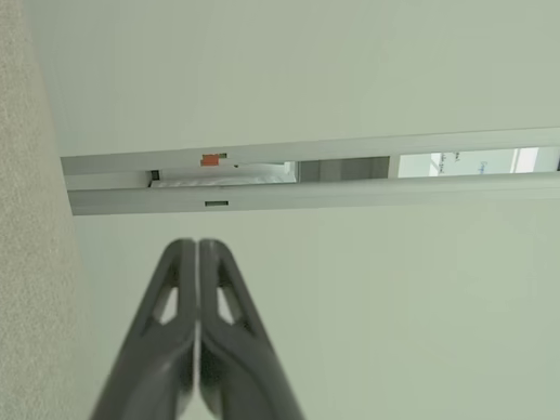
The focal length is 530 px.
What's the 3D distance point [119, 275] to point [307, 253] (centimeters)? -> 30.1
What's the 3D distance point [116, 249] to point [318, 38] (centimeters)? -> 42.5
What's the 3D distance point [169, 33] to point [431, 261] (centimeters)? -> 53.5
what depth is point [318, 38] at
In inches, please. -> 26.6
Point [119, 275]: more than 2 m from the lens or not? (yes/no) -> no
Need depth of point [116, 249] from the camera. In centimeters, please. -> 80.7
